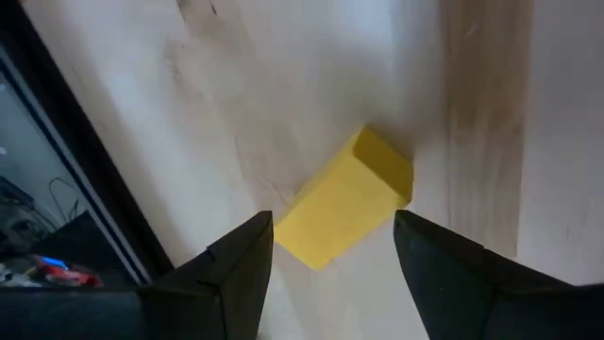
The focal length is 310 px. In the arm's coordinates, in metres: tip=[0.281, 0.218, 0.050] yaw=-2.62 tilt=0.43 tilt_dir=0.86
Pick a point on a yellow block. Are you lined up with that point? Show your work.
Yellow block: at (353, 196)
Spot straight below the gripper: (342, 209)
Offset right in the picture ≈ 0.004 m
Offset up in the picture ≈ 0.007 m
Picture right, in the arm's axes = (cos(yaw), sin(yaw)) = (cos(-2.62), sin(-2.62)) = (-0.867, -0.498)
Picture up, in the arm's axes = (-sin(yaw), cos(yaw)) = (0.498, -0.867)
Move = offset right × picture right + offset up × picture up = 0.004 × (-0.867, -0.498) + 0.007 × (0.498, -0.867) = (0.000, -0.008) m
Target = tip + move = (0.281, 0.218) + (0.000, -0.008) = (0.281, 0.210) m
Length of the move = √(0.000² + (-0.008)²) = 0.008 m
Lined up (within 0.02 m)? 0.008 < 0.02, so yes
